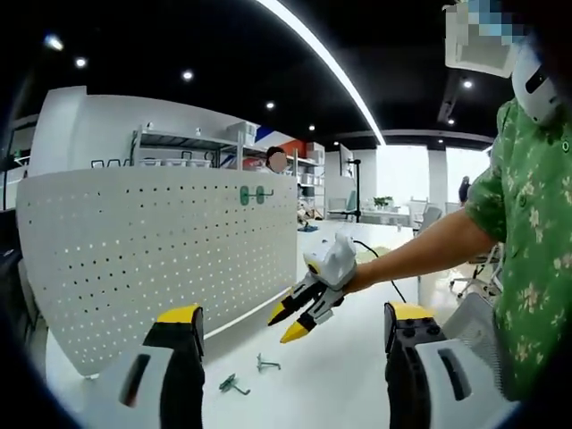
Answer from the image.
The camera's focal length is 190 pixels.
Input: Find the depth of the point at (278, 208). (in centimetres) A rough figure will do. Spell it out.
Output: fifty-two centimetres
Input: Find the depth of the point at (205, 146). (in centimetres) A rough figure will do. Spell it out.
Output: two hundred forty-five centimetres
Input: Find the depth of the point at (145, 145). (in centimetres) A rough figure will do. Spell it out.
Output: one hundred seventy-nine centimetres
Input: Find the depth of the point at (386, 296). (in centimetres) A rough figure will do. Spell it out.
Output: fifty-two centimetres
